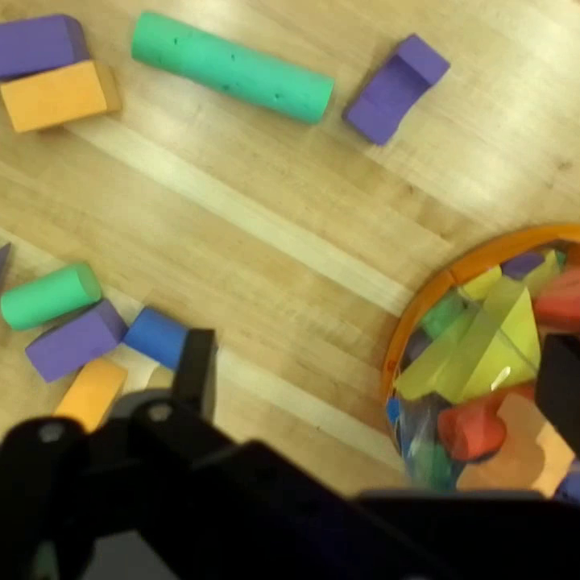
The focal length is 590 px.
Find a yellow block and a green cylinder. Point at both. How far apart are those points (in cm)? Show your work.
Yellow block: pixel (67, 93), depth: about 45.4 cm
Green cylinder: pixel (239, 71), depth: about 45.0 cm
Difference in the image plane: about 13.3 cm
Depth difference = 45.4 - 45.0 = 0.4 cm
Distance = sqrt(difference in the image plane^2 + depth difference^2) = sqrt(13.3^2 + 0.4^2) = 13.3 cm
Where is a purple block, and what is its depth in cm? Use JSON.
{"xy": [24, 47], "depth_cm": 44.6}
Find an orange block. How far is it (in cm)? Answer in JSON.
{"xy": [96, 387], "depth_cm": 52.3}
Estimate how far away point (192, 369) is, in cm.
13.3
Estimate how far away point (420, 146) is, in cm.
49.0
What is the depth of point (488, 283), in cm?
47.0
